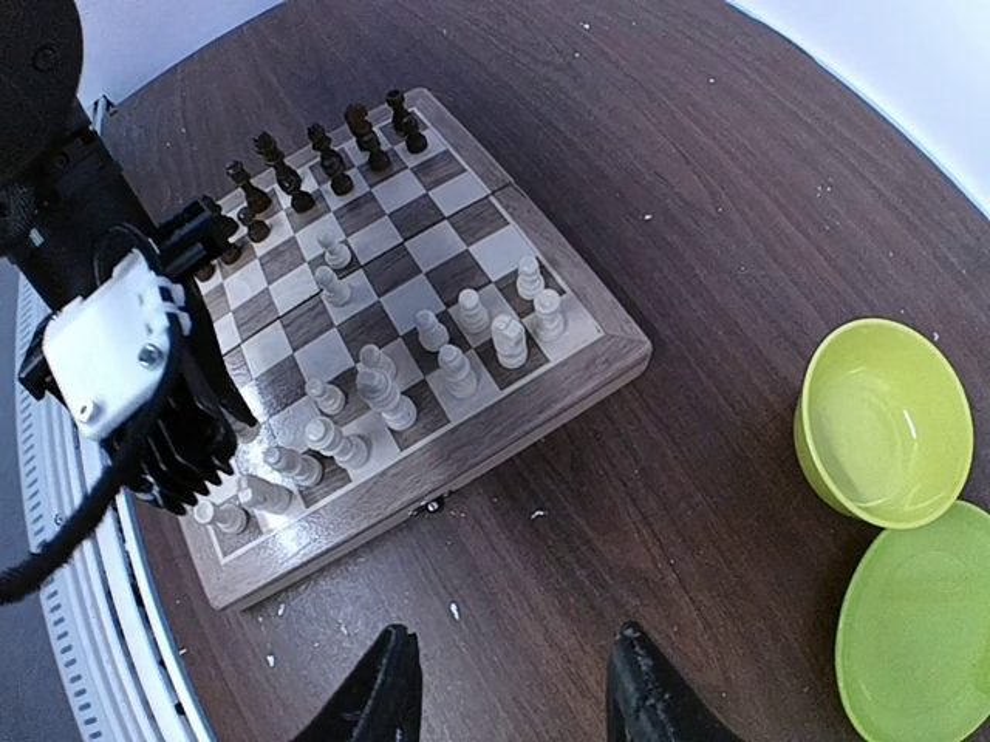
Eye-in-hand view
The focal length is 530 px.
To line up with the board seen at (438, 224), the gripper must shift left.
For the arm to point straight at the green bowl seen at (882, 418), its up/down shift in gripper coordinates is 4.2 centimeters down.
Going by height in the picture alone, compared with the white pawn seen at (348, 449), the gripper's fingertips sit lower.
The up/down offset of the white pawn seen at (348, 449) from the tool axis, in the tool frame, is 5.8 centimeters down.
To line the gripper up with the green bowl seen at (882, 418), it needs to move 22.2 centimeters right.
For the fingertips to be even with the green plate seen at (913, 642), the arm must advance 6.5 centimeters.
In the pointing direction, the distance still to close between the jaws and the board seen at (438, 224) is 26.7 centimeters.
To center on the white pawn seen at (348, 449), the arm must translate left.
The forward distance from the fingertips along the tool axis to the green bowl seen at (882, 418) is 15.9 centimeters.
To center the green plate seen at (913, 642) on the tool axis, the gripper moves 23.3 centimeters right and 14.1 centimeters down.
